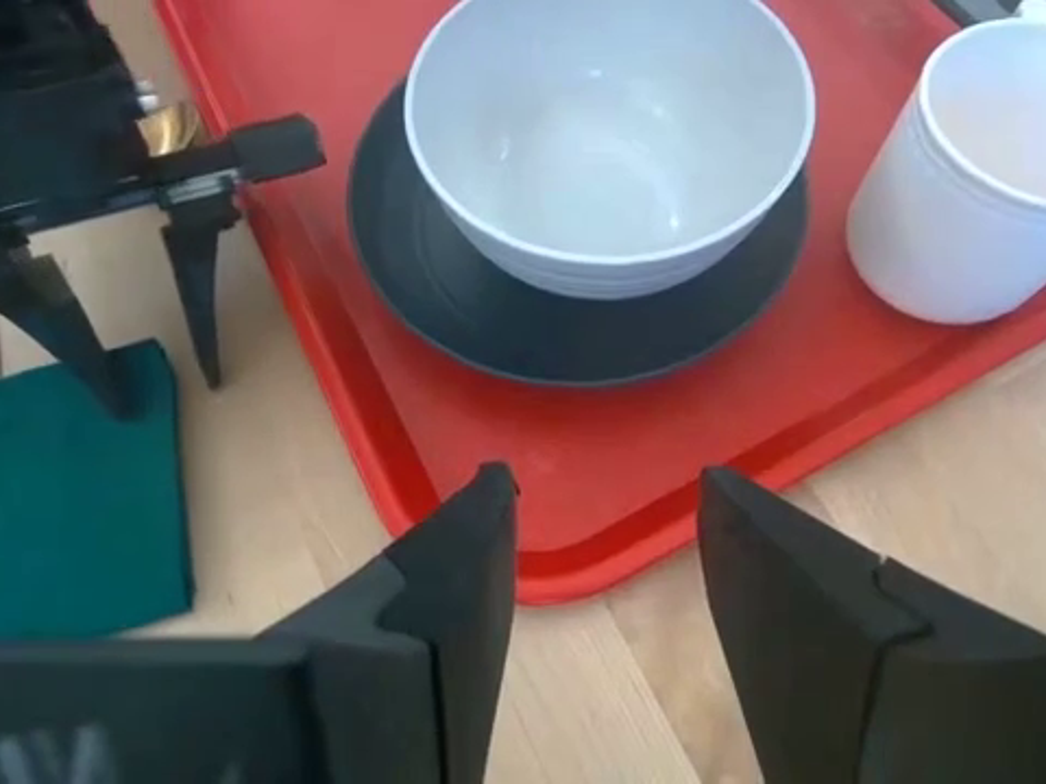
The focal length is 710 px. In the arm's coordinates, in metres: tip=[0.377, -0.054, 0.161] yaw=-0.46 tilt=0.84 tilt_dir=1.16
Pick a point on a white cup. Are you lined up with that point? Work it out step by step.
White cup: pixel (1014, 162)
Spot straight below the gripper: (592, 654)
Offset right in the picture ≈ 0.162 m
Offset up in the picture ≈ 0.163 m
Picture right, in the arm's axes = (cos(yaw), sin(yaw)) = (cos(-0.46), sin(-0.46)) = (0.896, -0.444)
Picture up, in the arm's axes = (-sin(yaw), cos(yaw)) = (0.444, 0.896)
Move = offset right · picture right + offset up · picture up = 0.162 · (0.896, -0.444) + 0.163 · (0.444, 0.896) = (0.218, 0.074) m
Target = tip + move = (0.377, -0.054) + (0.218, 0.074) = (0.595, 0.020) m
Distance to move = √(0.218² + 0.074²) = 0.230 m
Lined up (within 0.02 m)? 0.230 ≥ 0.02, so no
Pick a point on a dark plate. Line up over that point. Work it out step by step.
Dark plate: pixel (417, 286)
Spot straight below the gripper: (592, 654)
Offset right in the picture ≈ -0.069 m
Offset up in the picture ≈ 0.142 m
Picture right, in the arm's axes = (cos(yaw), sin(yaw)) = (cos(-0.46), sin(-0.46)) = (0.896, -0.444)
Picture up, in the arm's axes = (-sin(yaw), cos(yaw)) = (0.444, 0.896)
Move = offset right · picture right + offset up · picture up = -0.069 · (0.896, -0.444) + 0.142 · (0.444, 0.896) = (0.001, 0.158) m
Target = tip + move = (0.377, -0.054) + (0.001, 0.158) = (0.378, 0.104) m
Distance to move = √(0.001² + 0.158²) = 0.158 m
Lined up to begin with (within 0.02 m)? 0.158 ≥ 0.02, so no
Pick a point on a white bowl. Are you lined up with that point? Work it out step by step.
White bowl: pixel (611, 131)
Spot straight below the gripper: (592, 654)
Offset right in the picture ≈ 0.015 m
Offset up in the picture ≈ 0.220 m
Picture right, in the arm's axes = (cos(yaw), sin(yaw)) = (cos(-0.46), sin(-0.46)) = (0.896, -0.444)
Picture up, in the arm's axes = (-sin(yaw), cos(yaw)) = (0.444, 0.896)
Move = offset right · picture right + offset up · picture up = 0.015 · (0.896, -0.444) + 0.220 · (0.444, 0.896) = (0.111, 0.190) m
Target = tip + move = (0.377, -0.054) + (0.111, 0.190) = (0.488, 0.136) m
Distance to move = √(0.111² + 0.190²) = 0.220 m
Lined up (within 0.02 m)? 0.220 ≥ 0.02, so no
